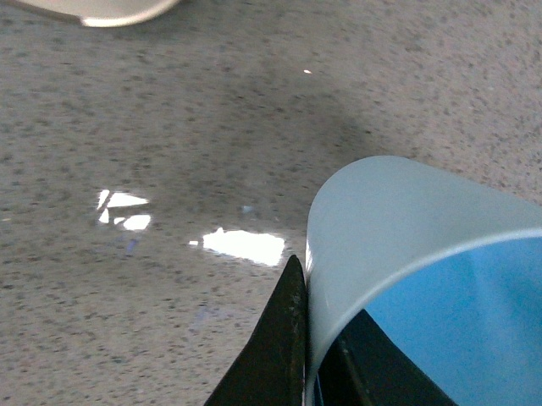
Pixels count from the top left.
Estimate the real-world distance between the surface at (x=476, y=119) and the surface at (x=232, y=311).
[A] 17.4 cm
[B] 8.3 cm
A
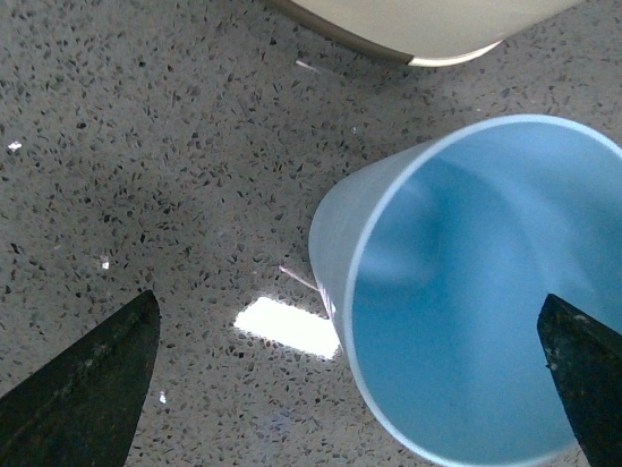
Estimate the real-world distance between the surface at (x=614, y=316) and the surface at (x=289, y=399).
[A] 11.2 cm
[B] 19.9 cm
A
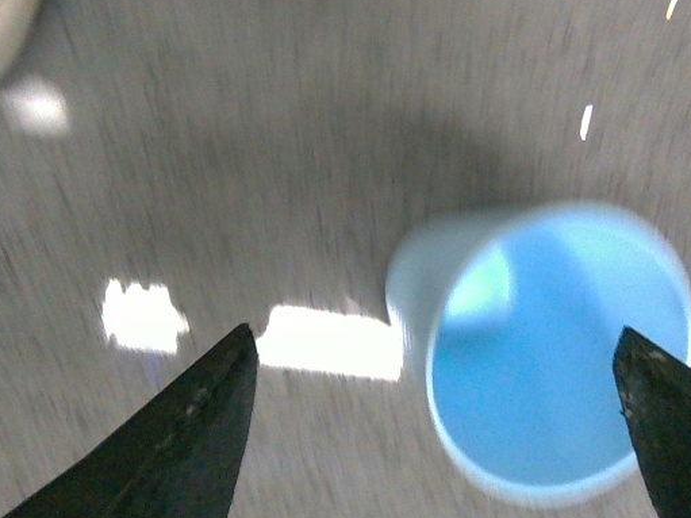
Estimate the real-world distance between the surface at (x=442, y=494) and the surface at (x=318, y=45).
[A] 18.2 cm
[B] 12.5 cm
A
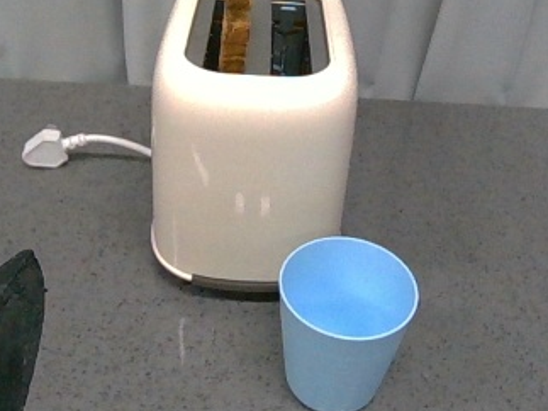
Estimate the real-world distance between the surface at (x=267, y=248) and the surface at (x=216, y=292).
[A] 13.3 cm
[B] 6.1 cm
B
